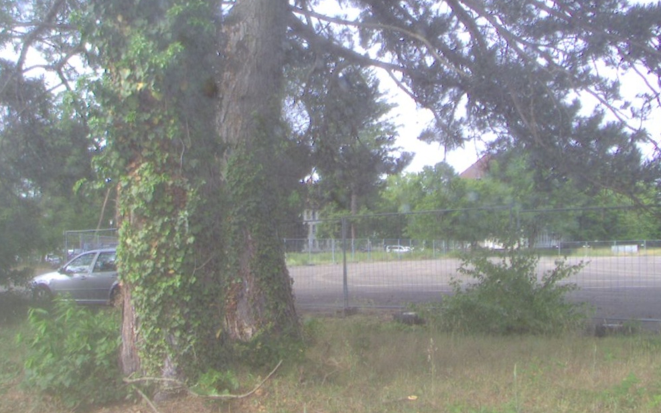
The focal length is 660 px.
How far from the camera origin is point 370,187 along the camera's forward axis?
14603 millimetres

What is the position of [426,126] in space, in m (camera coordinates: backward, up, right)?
(-13.42, 1.51, 1.90)

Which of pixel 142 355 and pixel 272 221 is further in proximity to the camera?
pixel 272 221

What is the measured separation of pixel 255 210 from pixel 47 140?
6165mm

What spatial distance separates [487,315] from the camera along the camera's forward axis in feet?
32.8

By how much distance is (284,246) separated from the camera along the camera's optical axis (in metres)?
7.26

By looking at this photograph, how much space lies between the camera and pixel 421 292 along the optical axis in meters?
20.3

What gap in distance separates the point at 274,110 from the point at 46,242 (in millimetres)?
7823

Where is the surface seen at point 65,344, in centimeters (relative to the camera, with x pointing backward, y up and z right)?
(-487, -101, -204)

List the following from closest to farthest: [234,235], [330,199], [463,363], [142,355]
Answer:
[142,355], [234,235], [463,363], [330,199]

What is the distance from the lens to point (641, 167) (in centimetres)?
933

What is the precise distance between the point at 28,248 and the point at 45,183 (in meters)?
2.17

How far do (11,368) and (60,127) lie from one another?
6364 mm

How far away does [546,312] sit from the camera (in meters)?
9.38

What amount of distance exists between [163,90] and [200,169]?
66cm

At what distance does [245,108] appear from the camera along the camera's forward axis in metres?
7.54

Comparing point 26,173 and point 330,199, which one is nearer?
point 26,173

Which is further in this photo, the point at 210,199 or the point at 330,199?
the point at 330,199

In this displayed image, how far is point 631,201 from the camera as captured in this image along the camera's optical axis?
9563 millimetres

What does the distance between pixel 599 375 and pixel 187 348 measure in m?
3.45

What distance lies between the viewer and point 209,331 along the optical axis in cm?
483

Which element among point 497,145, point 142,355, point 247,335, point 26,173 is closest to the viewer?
point 142,355

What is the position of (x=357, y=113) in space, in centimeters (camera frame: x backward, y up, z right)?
(-1400, 186, 53)
